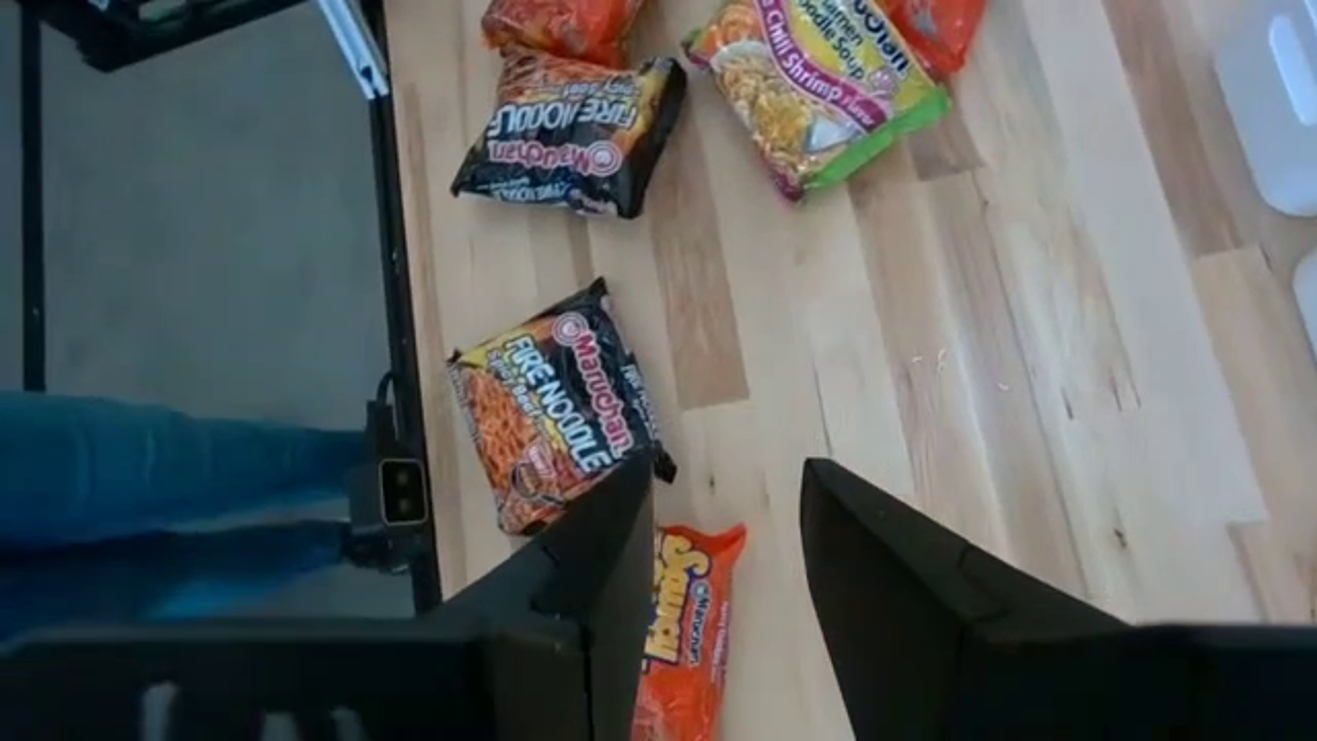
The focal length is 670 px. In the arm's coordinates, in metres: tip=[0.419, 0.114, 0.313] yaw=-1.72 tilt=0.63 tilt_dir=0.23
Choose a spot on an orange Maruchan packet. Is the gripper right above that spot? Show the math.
Orange Maruchan packet: pixel (680, 700)
Where the gripper would land: (820, 515)
Gap right in the picture ~ -0.082 m
Gap up in the picture ~ -0.104 m
Picture right, in the arm's axes = (cos(yaw), sin(yaw)) = (cos(-1.72), sin(-1.72)) = (-0.149, -0.989)
Picture up, in the arm's axes = (-sin(yaw), cos(yaw)) = (0.989, -0.149)
Move = gap right * picture right + gap up * picture up = -0.082 * (-0.149, -0.989) + (-0.104) * (0.989, -0.149) = (-0.091, 0.097) m
Target = tip + move = (0.419, 0.114) + (-0.091, 0.097) = (0.328, 0.211) m
Length of the move = sqrt((-0.091)**2 + 0.097**2) = 0.133 m
Lined up (within 0.02 m)? 0.133 >= 0.02, so no
